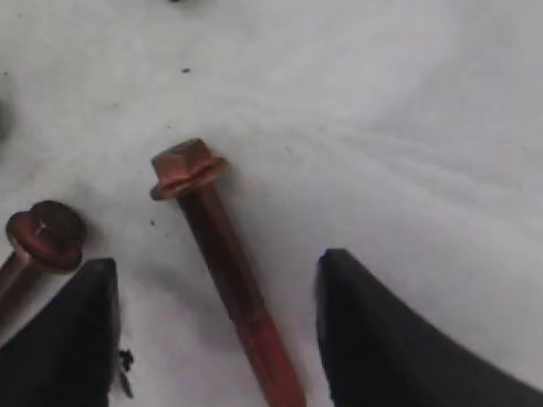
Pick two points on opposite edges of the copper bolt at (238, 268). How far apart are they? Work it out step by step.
Real size ≈ 6.3 cm
Opposite edges: (172, 148), (291, 363)
Size in pixels = √((291 - 172)² + (363 - 148)²) = 246 px
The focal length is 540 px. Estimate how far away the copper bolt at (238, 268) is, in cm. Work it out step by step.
Depth = focal length · real size / size in pixels = 540 · 6.3 / 246 = 13.8 cm
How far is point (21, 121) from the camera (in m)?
0.132
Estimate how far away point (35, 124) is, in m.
0.131
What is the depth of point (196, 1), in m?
0.128
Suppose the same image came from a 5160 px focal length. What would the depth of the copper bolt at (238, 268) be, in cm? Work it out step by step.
Depth = focal length · real size / size in pixels = 5160 · 6.3 / 246 = 132.1 cm
